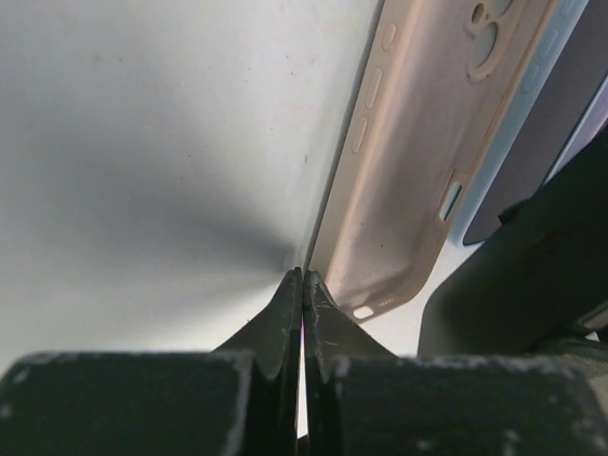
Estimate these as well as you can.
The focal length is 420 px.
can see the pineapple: No
estimated 3D distance, the surface at (18,386) to the surface at (374,303) (centimeters): 17.1
beige phone case visible: Yes
the surface at (496,143) distance to camera (centimeters): 19.6
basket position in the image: No basket in view
